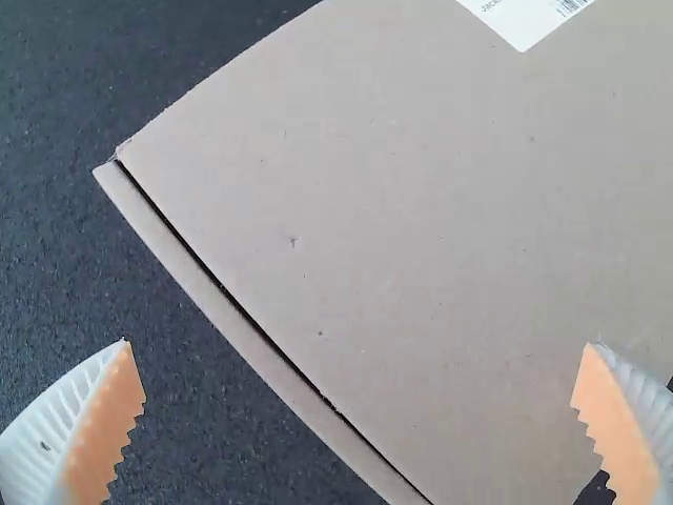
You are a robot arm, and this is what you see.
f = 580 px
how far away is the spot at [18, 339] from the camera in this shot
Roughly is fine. around 19 cm
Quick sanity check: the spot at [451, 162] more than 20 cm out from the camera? no
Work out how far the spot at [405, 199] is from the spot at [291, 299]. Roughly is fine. around 3 cm
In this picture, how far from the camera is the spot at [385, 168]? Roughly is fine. around 13 cm
